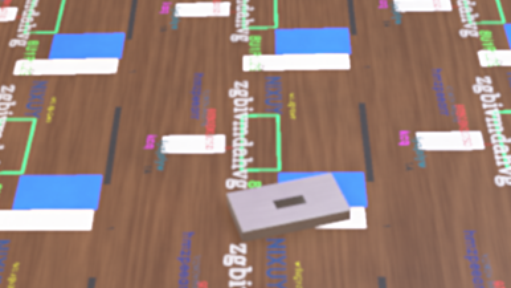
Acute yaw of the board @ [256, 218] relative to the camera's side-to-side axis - 16 deg
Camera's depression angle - 38 deg
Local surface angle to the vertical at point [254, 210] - 90 deg
